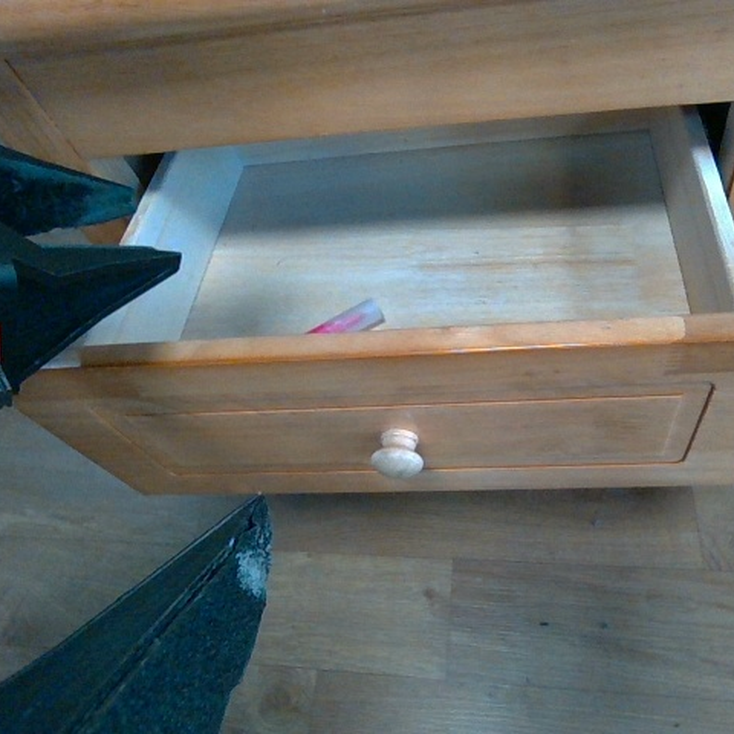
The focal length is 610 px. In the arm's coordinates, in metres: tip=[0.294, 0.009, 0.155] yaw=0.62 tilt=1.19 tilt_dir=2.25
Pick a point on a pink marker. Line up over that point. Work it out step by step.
Pink marker: at (346, 320)
Going straight down, the gripper lands: below the picture
Gap right in the picture ≈ -0.107 m
Gap up in the picture ≈ 0.223 m
Picture right, in the arm's axes = (cos(yaw), sin(yaw)) = (cos(0.62), sin(0.62)) = (0.814, 0.581)
Picture up, in the arm's axes = (-sin(yaw), cos(yaw)) = (-0.581, 0.814)
Move = gap right × picture right + gap up × picture up = -0.107 × (0.814, 0.581) + 0.223 × (-0.581, 0.814) = (-0.217, 0.119) m
Target = tip + move = (0.294, 0.009) + (-0.217, 0.119) = (0.077, 0.128) m
Distance to move = √((-0.217)² + 0.119²) = 0.247 m
Lined up already (within 0.02 m)? 0.247 ≥ 0.02, so no
